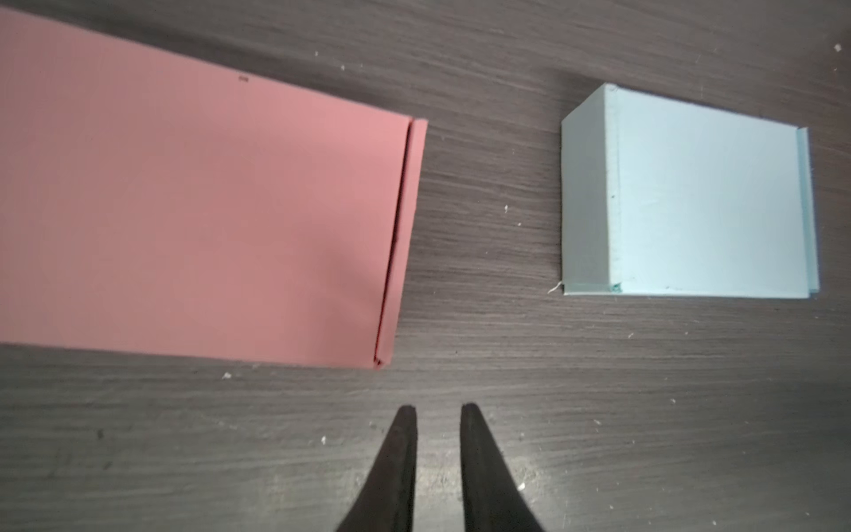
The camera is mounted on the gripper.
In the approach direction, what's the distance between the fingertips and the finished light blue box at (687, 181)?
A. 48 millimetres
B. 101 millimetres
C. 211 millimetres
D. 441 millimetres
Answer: B
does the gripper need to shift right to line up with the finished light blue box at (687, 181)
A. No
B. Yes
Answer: B
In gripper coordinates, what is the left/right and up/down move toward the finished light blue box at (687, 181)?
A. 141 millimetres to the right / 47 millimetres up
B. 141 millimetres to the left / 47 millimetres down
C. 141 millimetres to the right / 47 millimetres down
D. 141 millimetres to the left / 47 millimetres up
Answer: A
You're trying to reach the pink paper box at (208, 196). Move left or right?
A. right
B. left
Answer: B
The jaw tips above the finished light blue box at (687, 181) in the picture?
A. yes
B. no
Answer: B
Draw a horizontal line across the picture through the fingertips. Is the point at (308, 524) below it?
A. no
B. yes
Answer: B
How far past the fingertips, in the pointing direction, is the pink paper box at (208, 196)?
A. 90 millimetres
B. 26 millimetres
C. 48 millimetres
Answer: C
